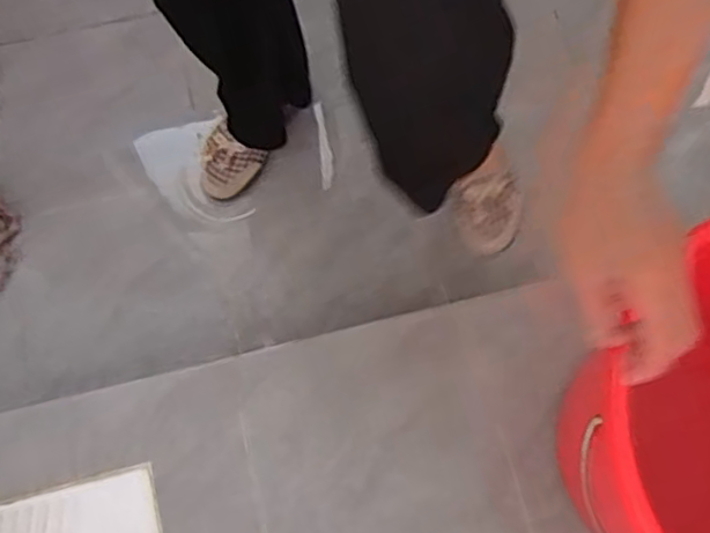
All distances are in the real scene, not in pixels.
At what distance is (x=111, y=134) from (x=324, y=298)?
444 mm

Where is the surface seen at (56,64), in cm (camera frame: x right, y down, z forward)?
(-47.6, -32.3, 117.0)

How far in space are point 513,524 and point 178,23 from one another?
705 mm

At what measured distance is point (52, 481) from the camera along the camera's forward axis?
87.7 cm

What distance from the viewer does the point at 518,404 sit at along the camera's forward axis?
2.852ft

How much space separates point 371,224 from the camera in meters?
1.093

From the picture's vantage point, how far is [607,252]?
1.322 feet

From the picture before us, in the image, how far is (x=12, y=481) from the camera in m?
0.882

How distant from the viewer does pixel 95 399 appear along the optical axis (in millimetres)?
899

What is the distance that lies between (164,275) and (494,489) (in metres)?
0.582

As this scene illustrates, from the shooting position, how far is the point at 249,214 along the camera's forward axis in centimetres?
109.2

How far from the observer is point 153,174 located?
114.1 centimetres

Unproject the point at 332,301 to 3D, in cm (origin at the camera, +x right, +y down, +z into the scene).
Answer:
(-3.1, 5.2, 104.4)

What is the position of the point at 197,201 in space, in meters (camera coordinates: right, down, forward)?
(-0.244, -0.100, 1.129)

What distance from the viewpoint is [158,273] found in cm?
110.6

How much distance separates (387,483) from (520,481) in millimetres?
159

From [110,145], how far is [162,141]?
81 millimetres
